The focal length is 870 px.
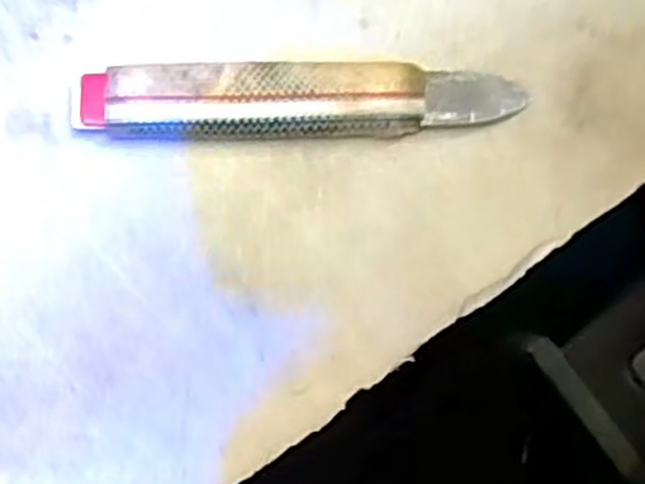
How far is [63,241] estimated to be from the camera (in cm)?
31.0

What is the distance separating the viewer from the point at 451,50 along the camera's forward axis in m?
0.346

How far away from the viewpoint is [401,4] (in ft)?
1.131

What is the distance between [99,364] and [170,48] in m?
0.120

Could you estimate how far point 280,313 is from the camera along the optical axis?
32.6 centimetres

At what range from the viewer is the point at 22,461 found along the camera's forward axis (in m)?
0.301

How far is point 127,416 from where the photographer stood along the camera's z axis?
311 mm

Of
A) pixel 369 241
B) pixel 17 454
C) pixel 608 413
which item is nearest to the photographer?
pixel 17 454

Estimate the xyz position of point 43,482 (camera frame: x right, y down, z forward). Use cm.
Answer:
(-10.0, 8.7, 30.3)

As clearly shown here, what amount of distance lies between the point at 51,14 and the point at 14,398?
0.144 m

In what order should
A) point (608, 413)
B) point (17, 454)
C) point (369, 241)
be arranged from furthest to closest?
1. point (608, 413)
2. point (369, 241)
3. point (17, 454)

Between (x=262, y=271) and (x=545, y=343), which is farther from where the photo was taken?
(x=545, y=343)

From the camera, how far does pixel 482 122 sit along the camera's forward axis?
34.5 cm

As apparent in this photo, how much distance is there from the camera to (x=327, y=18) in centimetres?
33.7

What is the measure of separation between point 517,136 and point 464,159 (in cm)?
2.2

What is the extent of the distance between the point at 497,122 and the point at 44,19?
0.571 ft

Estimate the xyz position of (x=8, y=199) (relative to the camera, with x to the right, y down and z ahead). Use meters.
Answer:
(-0.115, -0.016, 0.306)

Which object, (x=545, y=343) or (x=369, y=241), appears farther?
(x=545, y=343)

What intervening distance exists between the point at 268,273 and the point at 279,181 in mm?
35

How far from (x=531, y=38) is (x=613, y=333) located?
0.728 m

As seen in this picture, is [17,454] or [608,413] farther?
[608,413]

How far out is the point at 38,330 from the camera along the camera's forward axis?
0.307 meters

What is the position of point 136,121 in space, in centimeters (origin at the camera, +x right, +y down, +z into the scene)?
(-6.7, -4.3, 30.7)
